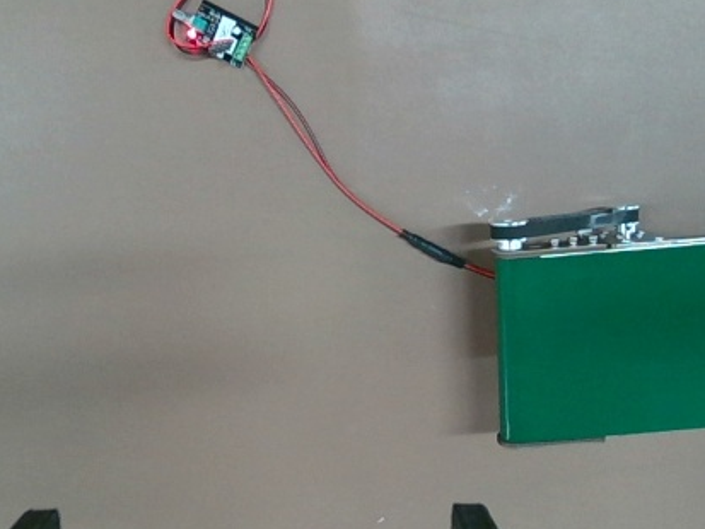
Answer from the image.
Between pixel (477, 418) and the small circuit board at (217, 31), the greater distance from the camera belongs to pixel (477, 418).
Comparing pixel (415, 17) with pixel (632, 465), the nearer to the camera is pixel (415, 17).
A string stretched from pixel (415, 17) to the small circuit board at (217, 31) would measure 15.7 centimetres.
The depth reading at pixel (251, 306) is 56.5 centimetres.
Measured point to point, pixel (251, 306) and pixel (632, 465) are 37.4 centimetres apart.
